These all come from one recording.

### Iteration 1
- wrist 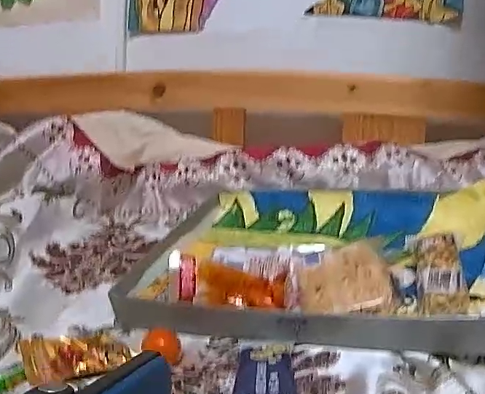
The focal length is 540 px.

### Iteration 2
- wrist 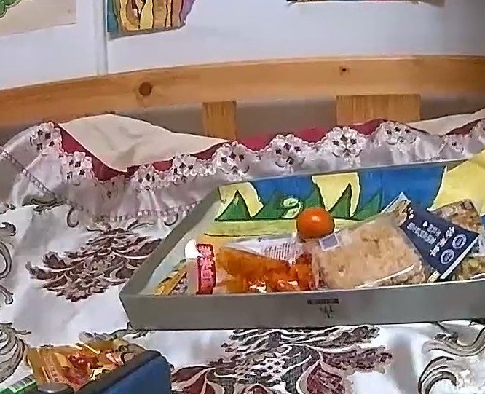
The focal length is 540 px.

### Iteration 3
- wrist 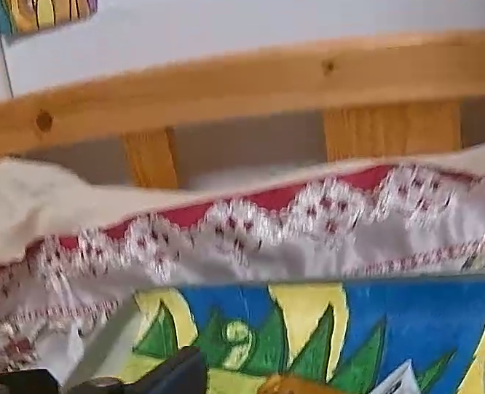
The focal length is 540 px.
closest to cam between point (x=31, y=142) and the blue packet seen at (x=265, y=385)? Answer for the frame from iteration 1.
The blue packet seen at (x=265, y=385).
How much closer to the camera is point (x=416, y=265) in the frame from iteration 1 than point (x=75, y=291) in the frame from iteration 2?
0.072 m.
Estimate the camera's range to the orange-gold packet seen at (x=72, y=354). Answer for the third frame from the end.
0.426 m.
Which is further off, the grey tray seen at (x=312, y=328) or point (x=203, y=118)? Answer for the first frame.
Point (x=203, y=118).
